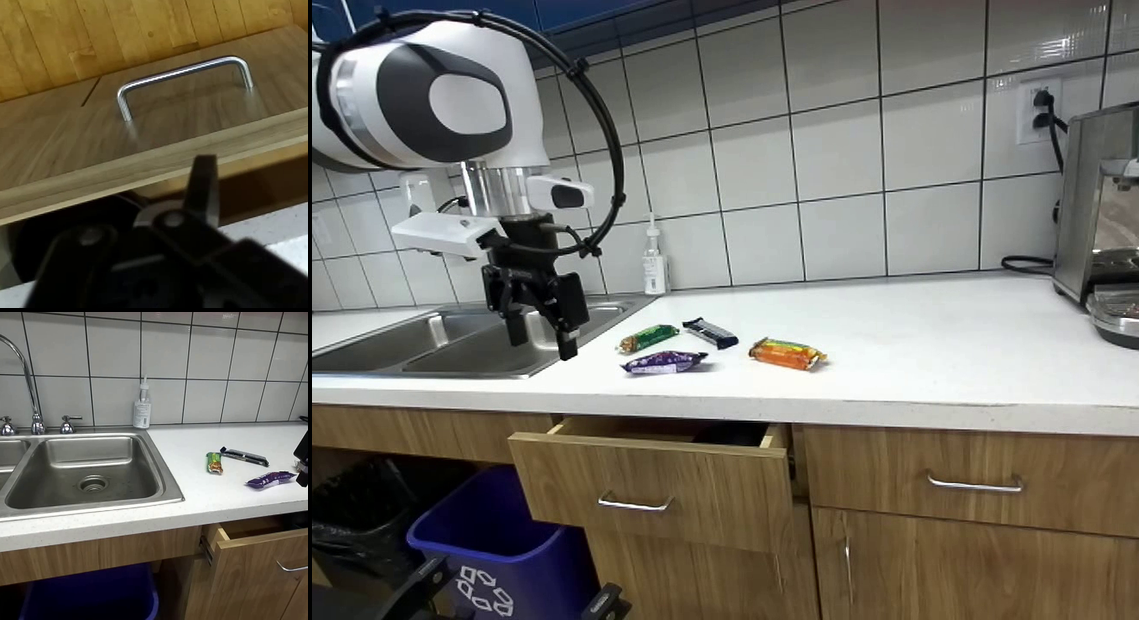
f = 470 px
Depth reading at the metal handle @ column 186, row 70? I need it in millimeters.
373
So how far away from us is the point at column 172, row 88 in this picture? I need it in millimeters.
436
which is deeper the point at column 288, row 275 or the point at column 216, row 149
point at column 216, row 149
distance camera the point at column 90, row 166
I need it in millimeters.
332
